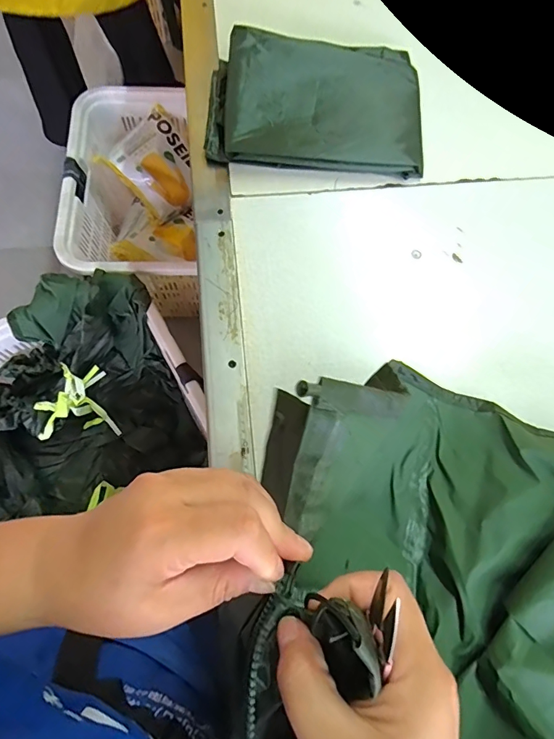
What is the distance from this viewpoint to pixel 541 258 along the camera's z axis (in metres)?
0.57

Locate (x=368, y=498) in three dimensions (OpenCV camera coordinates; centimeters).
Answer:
(9.9, 13.9, 46.6)

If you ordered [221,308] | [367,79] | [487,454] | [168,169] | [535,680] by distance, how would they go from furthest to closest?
[168,169] → [367,79] → [221,308] → [487,454] → [535,680]

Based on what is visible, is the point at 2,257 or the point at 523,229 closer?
the point at 523,229

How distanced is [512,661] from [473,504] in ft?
0.44

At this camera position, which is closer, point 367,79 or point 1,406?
point 367,79

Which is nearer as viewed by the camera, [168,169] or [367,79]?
[367,79]

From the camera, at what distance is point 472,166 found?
632 millimetres

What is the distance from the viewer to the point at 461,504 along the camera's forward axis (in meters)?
0.45

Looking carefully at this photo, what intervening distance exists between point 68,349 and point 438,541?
1.00 meters

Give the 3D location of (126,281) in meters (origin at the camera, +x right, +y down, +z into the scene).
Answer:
(-0.372, -0.217, 1.061)

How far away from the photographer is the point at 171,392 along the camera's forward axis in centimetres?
123.9

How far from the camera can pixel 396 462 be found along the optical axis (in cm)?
46.5

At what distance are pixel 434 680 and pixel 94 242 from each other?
1343 mm

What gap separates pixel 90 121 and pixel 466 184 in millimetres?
1145

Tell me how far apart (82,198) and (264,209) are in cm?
84.2

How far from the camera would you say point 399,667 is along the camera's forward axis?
17.4 centimetres

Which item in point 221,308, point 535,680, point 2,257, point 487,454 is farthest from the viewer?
point 2,257

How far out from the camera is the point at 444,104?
65.7cm

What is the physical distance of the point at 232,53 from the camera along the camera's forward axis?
622 mm

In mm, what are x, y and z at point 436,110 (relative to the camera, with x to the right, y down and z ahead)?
(241, -392, 651)

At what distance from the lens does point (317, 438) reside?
23.0cm

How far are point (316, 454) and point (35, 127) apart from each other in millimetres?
1968
